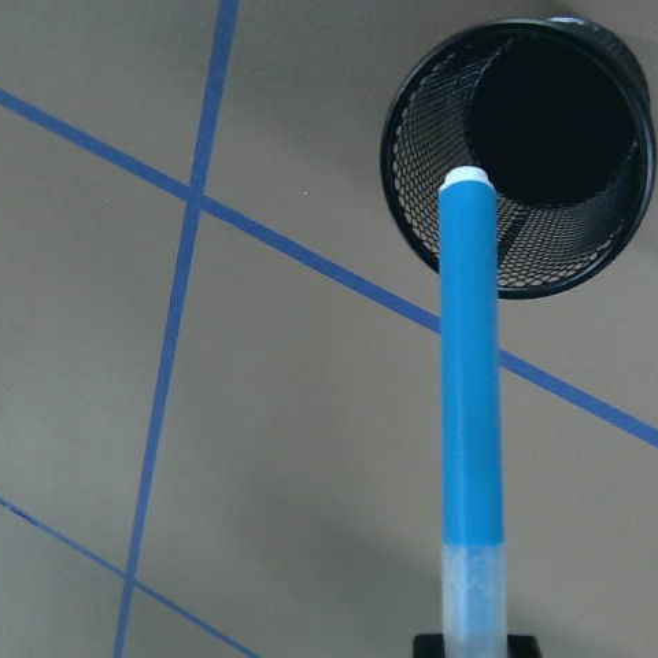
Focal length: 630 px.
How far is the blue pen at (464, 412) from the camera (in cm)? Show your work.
True size ≈ 1.3 cm
Edge pixels: (443, 413), (500, 412)
Size in the image = √((500 − 443)² + (413 − 412)²) = 57 px
Distance from the camera = focal length × true size ÷ size in the image = 630 × 1.3 ÷ 57 = 14.4 cm
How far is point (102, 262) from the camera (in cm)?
42.8
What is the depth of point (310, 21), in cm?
31.1
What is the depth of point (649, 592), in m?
0.40
